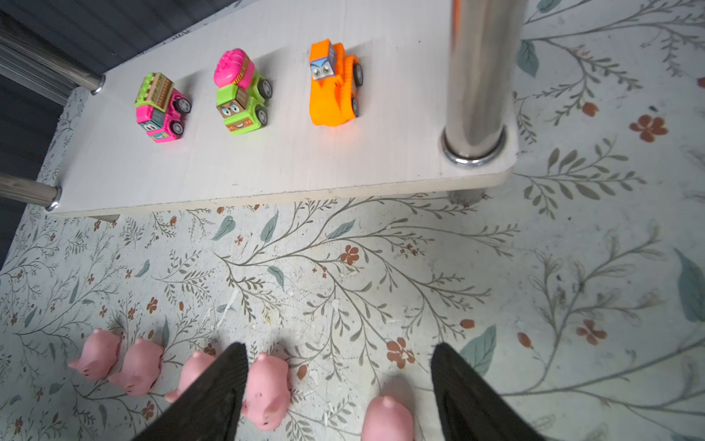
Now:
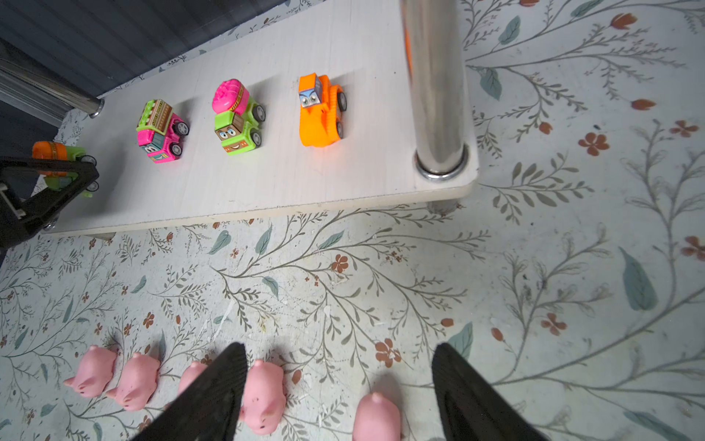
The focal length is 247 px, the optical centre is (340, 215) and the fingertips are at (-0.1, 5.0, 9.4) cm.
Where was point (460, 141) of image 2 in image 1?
[500, 121]
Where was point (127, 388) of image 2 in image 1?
[130, 374]
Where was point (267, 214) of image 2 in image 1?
[272, 200]
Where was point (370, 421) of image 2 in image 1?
[381, 426]
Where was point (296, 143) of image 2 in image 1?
[306, 121]
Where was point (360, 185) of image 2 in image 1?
[376, 170]
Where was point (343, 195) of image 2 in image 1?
[357, 180]
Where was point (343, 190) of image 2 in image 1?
[357, 176]
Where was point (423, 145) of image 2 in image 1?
[456, 125]
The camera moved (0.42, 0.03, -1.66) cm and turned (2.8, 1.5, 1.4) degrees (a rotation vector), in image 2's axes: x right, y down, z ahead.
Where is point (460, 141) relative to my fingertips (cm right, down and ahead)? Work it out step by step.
Match in image 1: (500, 121)
Lens distortion: small
With the camera's turn undone = (500, 121) rotated by (-2.8, -1.5, -1.4) degrees = (486, 132)
Disparity in x = 486 − 460 = 26 px
Pixels from centre = 486 − 340 = 146 px
Depth = (focal length × move right − pixels from centre × move ahead) / disparity = (247 × 0.42 − 146 × (-1.66)) / 26 = (103.74 − (-242.36)) / 26 = 346.1 / 26 = 13.3 cm
Right of the camera ≈ 6.5 cm
Down from the camera ≈ -3.7 cm
Offset = (right, down, depth) − fingertips = (6.5, -3.7, 13.3) − (-0.1, 5.0, 9.4) = (6.6, -8.7, 3.9) cm
Between the fingers? no
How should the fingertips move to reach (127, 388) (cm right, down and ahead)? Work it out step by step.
Match in image 1: (130, 374)
Lens distortion: small
With the camera's turn undone = (130, 374) rotated by (-2.8, -1.5, -1.4) degrees = (115, 401)
Disparity in y = 401 − 388 = 13 px
Pixels from centre = 401 − 215 = 186 px
Depth = (focal length × move down − pixels from centre × move ahead) / disparity = (247 × 0.03 − 186 × (-1.66)) / 13 = (7.41 − (-308.76)) / 13 = 316.17 / 13 = 24.3 cm
Right of the camera ≈ -20.9 cm
Down from the camera ≈ 16.1 cm
Offset = (right, down, depth) − fingertips = (-20.9, 16.1, 24.3) − (-0.1, 5.0, 9.4) = (-20.8, 11.1, 14.9) cm
Between the fingers? no
